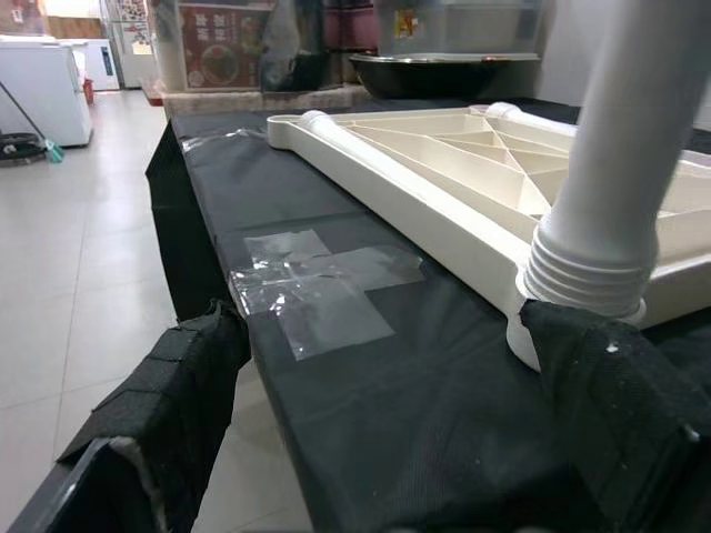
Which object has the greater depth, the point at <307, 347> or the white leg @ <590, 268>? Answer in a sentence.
The farther one is the point at <307, 347>.
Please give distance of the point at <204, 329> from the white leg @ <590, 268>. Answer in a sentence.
I get 153 mm.
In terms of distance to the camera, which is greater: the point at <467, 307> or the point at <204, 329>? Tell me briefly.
The point at <467, 307>, I'd say.
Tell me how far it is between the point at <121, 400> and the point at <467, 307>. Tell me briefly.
Best guess: 216 mm.
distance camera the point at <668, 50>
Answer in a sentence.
It's roughly 143 mm from the lens.
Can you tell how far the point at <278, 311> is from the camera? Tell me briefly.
Approximately 256 mm.
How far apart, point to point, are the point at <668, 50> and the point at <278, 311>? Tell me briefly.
About 206 mm, straight-line.
